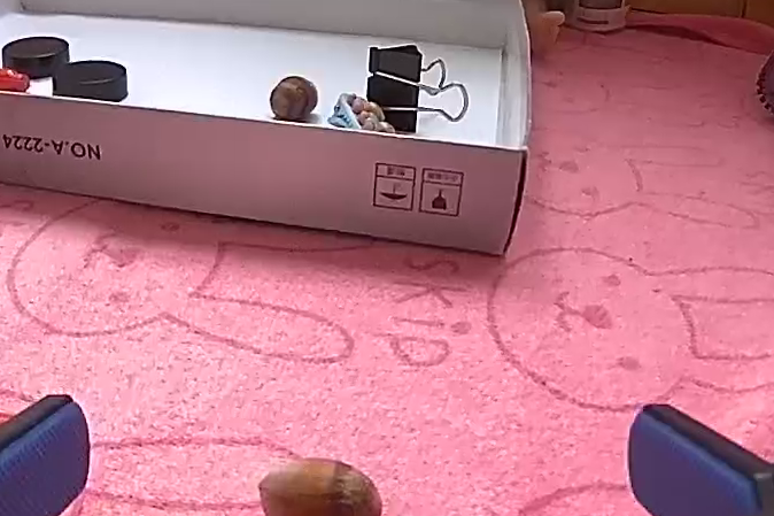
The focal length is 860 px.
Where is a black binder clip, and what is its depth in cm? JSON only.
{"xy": [399, 76], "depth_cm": 33.9}
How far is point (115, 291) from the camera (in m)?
0.234
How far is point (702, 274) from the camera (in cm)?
26.3
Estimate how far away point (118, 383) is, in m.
0.199
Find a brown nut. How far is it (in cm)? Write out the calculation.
Position in the image: (322, 507)
Endpoints: (262, 507), (380, 507)
Size in the image = 380 - 262 = 118 px
Physical size ≈ 2.2 cm
Depth = focal length · physical size / size in the image = 860 · 2.2 / 118 = 16.0 cm
